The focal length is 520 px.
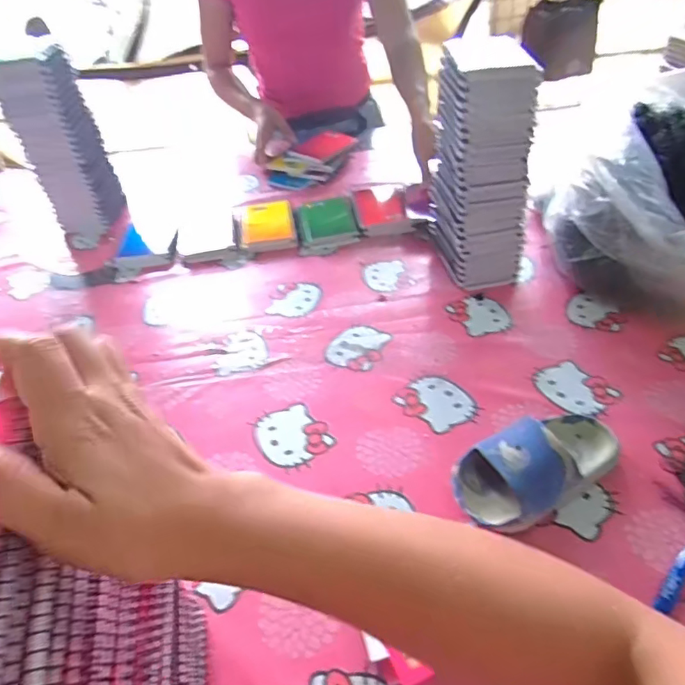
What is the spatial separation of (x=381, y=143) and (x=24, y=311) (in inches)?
37.17

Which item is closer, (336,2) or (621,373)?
(621,373)

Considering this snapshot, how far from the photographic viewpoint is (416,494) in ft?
1.653

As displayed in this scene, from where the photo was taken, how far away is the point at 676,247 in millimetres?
575

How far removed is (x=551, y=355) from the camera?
627mm

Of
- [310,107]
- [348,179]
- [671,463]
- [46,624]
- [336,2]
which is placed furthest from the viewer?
[310,107]

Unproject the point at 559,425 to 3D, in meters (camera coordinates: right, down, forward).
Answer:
(0.223, 0.085, 0.530)

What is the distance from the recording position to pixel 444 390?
59.4cm

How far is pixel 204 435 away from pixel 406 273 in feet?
1.240

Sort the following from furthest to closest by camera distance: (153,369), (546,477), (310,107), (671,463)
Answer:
(310,107), (153,369), (671,463), (546,477)

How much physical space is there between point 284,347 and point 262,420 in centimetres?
12.1

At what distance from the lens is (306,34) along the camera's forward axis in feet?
3.929

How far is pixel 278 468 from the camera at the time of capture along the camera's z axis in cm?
53.1

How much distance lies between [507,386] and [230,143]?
1388 mm

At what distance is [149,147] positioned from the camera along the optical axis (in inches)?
64.98

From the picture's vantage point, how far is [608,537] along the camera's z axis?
451 mm

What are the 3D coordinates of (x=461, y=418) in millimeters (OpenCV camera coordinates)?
(130, 82, 560)

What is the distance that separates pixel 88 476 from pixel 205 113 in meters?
1.671

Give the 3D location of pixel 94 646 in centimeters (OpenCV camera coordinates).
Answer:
(-11.5, 14.1, 24.6)

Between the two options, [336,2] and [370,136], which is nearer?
[336,2]

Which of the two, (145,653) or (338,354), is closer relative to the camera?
(145,653)

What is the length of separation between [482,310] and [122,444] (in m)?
0.564

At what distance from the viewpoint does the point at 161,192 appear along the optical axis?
169.9cm
